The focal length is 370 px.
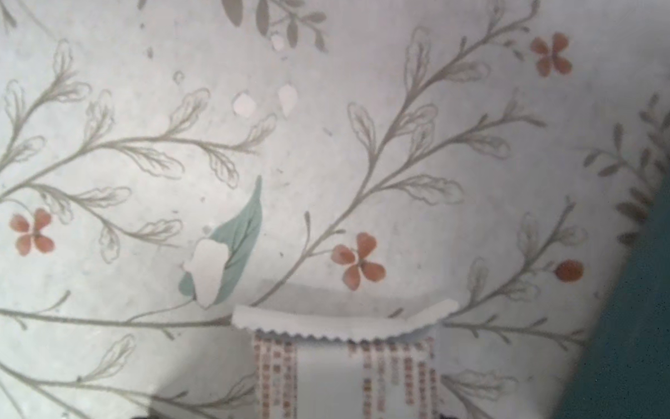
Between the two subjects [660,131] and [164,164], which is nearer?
[164,164]

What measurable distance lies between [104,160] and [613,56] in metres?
0.14

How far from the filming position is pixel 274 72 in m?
0.10

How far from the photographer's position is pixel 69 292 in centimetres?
9.1

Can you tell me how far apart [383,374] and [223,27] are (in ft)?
0.31

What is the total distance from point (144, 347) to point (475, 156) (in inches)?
4.05

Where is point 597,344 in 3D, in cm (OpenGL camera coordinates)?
(7.1, -3.5, -11.0)

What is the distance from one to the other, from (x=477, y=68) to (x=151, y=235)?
100 mm

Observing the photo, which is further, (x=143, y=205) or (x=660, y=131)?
(x=660, y=131)

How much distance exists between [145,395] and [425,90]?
0.11 metres

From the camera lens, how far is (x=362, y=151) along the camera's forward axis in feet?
0.34

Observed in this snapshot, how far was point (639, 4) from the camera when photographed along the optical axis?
4.73 inches

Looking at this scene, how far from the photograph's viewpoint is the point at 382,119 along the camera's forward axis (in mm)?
107

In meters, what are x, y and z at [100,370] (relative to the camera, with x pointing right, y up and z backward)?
(-0.063, -0.040, -0.091)

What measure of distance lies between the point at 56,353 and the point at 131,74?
73mm

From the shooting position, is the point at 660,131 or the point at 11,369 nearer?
the point at 11,369

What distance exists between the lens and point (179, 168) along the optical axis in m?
0.10

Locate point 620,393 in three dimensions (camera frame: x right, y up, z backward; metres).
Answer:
(0.077, -0.047, -0.108)

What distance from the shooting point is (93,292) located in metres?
0.09

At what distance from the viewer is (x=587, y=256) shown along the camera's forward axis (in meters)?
0.11

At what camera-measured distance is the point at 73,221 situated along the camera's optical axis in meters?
0.09
